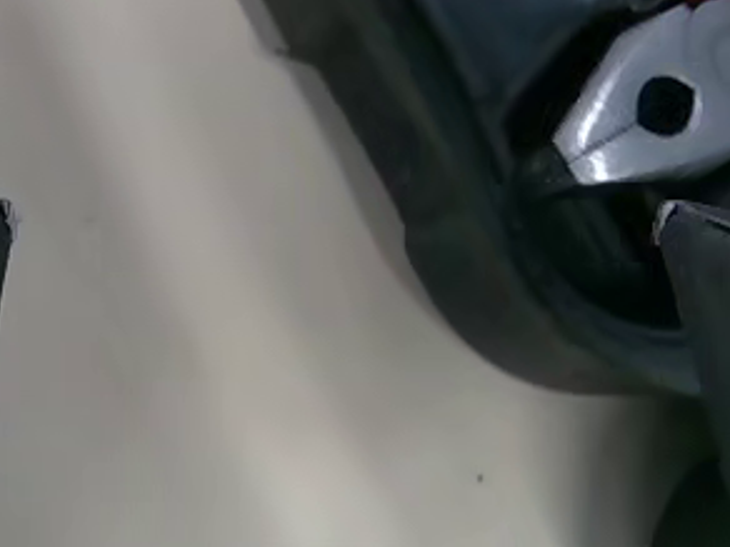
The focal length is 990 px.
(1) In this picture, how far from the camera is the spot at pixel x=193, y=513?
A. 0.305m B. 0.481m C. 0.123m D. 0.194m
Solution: C.
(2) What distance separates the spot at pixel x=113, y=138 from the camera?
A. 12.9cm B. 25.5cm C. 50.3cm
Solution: A.
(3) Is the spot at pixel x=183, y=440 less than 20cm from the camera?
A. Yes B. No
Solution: A.
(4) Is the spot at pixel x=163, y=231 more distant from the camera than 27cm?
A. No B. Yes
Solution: A.
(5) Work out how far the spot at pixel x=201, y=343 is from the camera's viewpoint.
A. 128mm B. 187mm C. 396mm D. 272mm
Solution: A.
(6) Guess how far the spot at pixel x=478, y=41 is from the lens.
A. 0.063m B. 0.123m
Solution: B.
